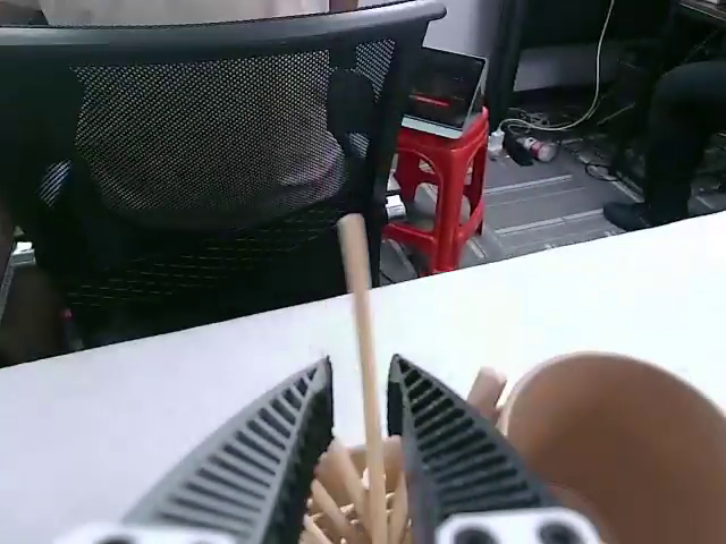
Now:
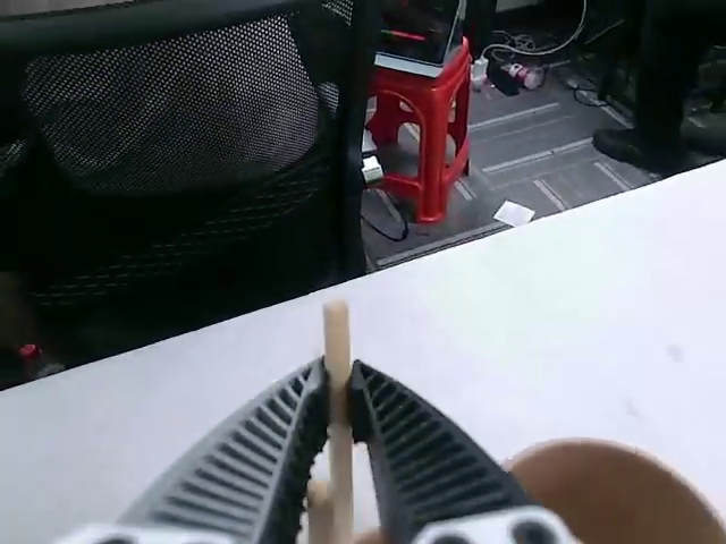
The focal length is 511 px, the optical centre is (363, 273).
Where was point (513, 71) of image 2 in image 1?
[527, 144]
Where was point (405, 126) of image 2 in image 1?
[422, 186]
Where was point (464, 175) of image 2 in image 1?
[477, 234]
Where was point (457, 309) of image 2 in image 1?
[470, 318]
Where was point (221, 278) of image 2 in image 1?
[243, 295]
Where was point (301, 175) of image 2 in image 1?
[327, 202]
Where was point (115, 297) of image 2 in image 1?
[141, 304]
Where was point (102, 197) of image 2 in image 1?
[145, 206]
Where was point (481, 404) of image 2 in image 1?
hidden
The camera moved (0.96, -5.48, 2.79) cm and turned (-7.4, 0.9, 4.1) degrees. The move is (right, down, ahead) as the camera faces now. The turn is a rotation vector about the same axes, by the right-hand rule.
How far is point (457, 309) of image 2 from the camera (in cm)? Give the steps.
In image 1: (470, 318)
Lens distortion: small
Without the rotation = (470, 318) rotated by (7.4, -0.9, -4.1) degrees = (462, 244)
Disparity in y = 244 - 309 = -65 px
Pixels from centre = 244 - 273 = -29 px
Depth = (focal length · move down - pixels from centre · move ahead) / disparity = (511 · (-5.48) - (-29) · 2.79) / (-65) = (-2800.28 - (-80.91)) / (-65) = -2719.37 / (-65) = 41.8 cm
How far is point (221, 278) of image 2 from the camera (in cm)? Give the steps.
In image 1: (243, 295)
Lens distortion: small
Without the rotation = (243, 295) rotated by (7.4, -0.9, -4.1) degrees = (234, 238)
Disparity in y = 238 - 278 = -40 px
Pixels from centre = 238 - 273 = -35 px
Depth = (focal length · move down - pixels from centre · move ahead) / disparity = (511 · (-5.48) - (-35) · 2.79) / (-40) = (-2800.28 - (-97.65)) / (-40) = -2702.63 / (-40) = 67.6 cm
